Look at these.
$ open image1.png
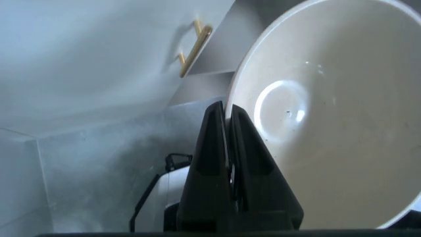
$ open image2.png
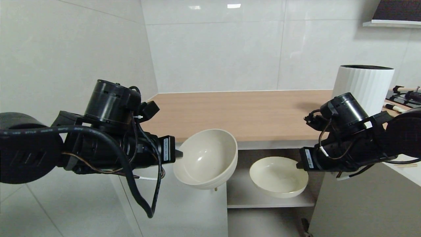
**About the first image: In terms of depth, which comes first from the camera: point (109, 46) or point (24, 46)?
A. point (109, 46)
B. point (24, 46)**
B

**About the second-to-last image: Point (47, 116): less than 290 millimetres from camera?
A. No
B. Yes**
A

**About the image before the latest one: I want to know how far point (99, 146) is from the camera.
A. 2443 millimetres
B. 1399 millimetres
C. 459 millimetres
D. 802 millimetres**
D

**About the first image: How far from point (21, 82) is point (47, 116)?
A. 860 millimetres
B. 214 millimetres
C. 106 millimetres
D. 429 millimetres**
B

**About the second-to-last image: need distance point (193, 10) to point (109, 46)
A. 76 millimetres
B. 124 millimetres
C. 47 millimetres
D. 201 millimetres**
B

